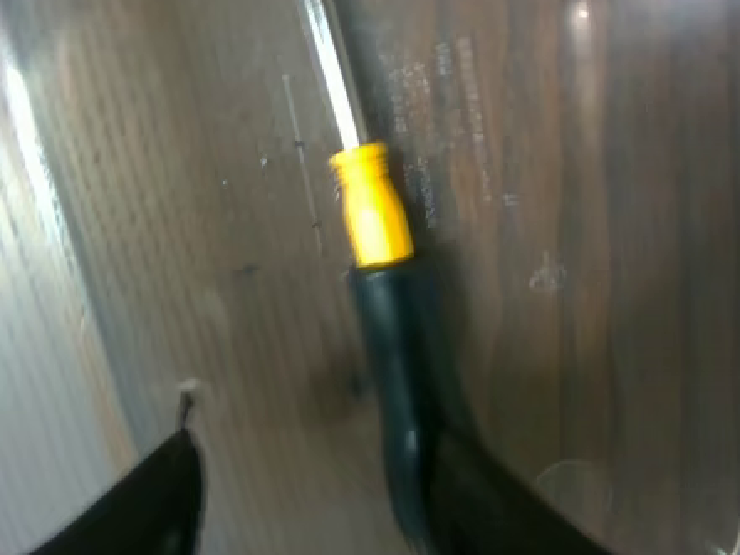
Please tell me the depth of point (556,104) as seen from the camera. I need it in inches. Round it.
5
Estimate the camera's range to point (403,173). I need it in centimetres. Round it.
13
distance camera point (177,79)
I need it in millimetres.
117
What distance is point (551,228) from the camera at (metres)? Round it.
0.13
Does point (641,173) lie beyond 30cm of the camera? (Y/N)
N
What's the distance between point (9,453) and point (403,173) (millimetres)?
123
